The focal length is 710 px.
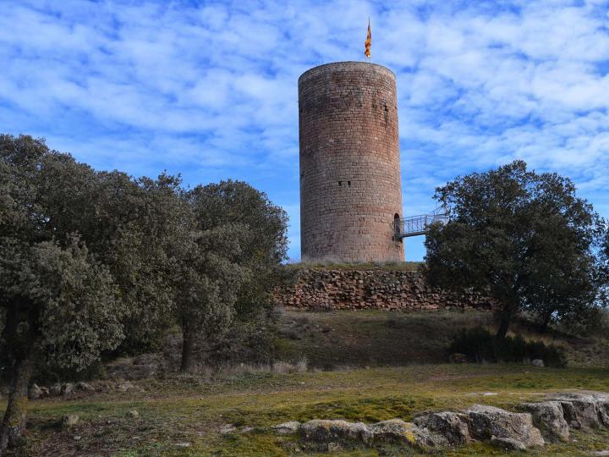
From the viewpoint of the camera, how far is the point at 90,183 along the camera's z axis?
12788 millimetres

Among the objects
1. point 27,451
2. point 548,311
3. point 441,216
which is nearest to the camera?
point 27,451

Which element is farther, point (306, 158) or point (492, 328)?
point (306, 158)

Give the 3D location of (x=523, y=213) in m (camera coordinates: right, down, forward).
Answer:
(7.18, -0.49, 23.04)

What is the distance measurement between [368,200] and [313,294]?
5.38 metres

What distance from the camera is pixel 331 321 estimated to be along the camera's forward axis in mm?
26870

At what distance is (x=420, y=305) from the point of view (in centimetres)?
3070

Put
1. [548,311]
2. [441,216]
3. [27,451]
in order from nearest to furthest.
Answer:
[27,451] < [548,311] < [441,216]

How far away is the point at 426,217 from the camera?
1320 inches

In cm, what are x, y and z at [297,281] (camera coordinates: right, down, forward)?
(-27, 204, 2739)

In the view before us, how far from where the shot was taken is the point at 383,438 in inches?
419

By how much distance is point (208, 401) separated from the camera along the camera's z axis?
558 inches

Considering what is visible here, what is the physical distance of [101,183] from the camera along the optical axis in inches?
507

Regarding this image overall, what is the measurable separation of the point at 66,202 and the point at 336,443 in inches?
252

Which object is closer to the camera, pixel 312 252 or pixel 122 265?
pixel 122 265

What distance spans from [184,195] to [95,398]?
6.03 meters

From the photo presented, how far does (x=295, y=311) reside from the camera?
29.2 m

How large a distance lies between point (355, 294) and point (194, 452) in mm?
20253

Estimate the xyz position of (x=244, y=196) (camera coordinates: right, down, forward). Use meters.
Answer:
(-1.94, -1.04, 23.26)

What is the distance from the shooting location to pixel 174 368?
2124 centimetres

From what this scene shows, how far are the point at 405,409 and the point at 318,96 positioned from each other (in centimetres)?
2403

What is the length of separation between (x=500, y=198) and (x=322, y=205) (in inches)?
432

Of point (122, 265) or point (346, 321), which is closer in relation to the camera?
point (122, 265)
